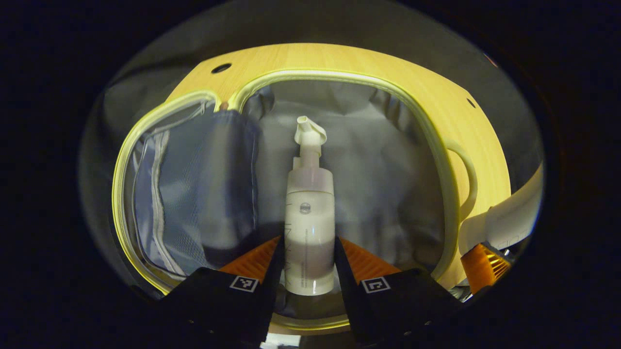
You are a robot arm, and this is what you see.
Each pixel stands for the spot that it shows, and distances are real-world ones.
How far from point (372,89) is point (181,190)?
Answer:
About 0.263 meters.
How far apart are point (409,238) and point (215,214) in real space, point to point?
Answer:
About 0.202 meters.
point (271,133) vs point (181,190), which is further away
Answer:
Point (271,133).
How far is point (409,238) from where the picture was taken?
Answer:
About 0.142 meters.
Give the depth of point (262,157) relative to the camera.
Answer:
About 0.176 meters.
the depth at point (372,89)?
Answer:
About 0.154 meters.
